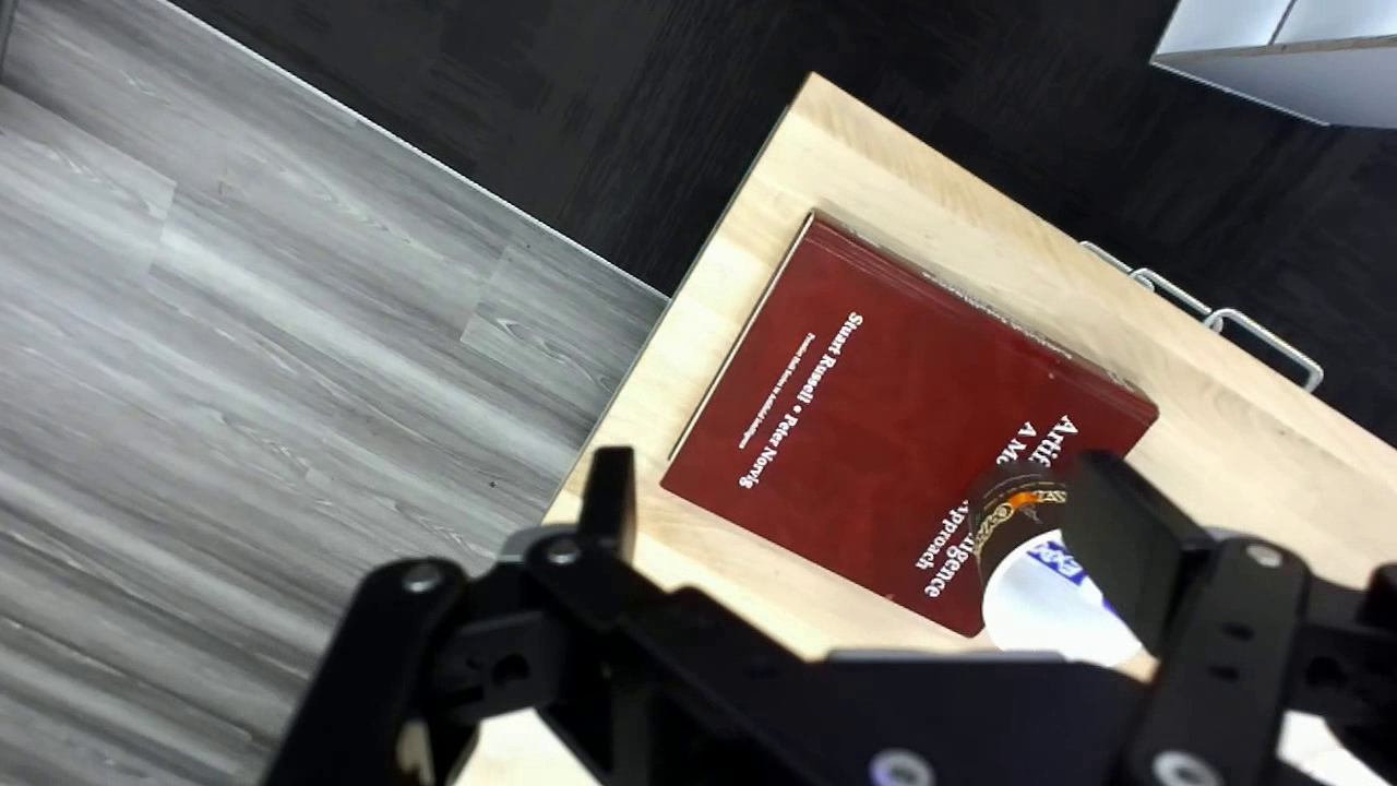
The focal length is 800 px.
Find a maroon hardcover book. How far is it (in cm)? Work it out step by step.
Pixel: (885, 389)
Edges: (840, 573), (984, 306)
Apparent span = √((984 - 840)² + (573 - 306)²) = 303 px
True span ≈ 19.7 cm
Distance from the camera = focal length · true span / apparent span = 800 · 19.7 / 303 = 52.0 cm
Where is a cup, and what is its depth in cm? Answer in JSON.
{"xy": [1045, 609], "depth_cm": 43.8}
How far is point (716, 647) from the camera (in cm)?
8.8
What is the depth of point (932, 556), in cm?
52.5
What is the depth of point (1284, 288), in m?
1.337
